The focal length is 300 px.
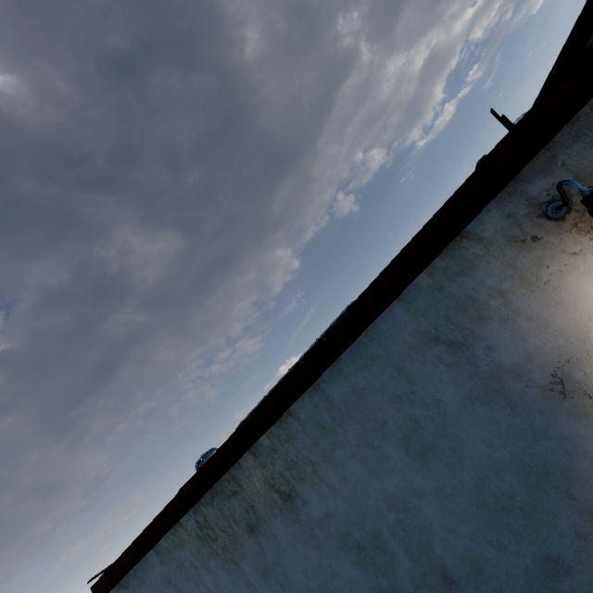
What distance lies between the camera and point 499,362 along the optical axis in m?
2.46

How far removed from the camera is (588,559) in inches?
88.4

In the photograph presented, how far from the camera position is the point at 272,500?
3.44 m

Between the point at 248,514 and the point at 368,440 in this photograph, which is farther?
the point at 248,514

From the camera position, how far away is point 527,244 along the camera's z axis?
2363 mm

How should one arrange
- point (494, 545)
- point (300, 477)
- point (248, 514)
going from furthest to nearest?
point (248, 514)
point (300, 477)
point (494, 545)

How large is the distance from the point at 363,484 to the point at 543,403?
5.78ft

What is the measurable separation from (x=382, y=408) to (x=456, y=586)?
162 cm

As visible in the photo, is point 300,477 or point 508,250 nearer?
point 508,250

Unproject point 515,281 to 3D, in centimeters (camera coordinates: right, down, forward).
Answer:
(178, -12, 240)

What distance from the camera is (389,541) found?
9.44 ft

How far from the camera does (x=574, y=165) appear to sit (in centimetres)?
223

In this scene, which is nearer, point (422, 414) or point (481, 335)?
point (481, 335)

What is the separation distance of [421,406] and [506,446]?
689 mm

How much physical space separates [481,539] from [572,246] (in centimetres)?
254

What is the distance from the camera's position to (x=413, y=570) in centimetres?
279

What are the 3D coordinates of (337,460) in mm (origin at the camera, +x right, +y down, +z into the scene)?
(429, 1712, 3086)

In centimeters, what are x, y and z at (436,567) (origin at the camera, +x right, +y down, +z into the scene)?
(128, 247, 270)

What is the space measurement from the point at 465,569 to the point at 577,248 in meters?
2.85

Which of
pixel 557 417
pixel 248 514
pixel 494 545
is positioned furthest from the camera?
pixel 248 514

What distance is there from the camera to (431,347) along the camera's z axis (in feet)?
8.79

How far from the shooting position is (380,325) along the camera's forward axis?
9.41 feet

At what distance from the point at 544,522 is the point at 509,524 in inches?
9.9
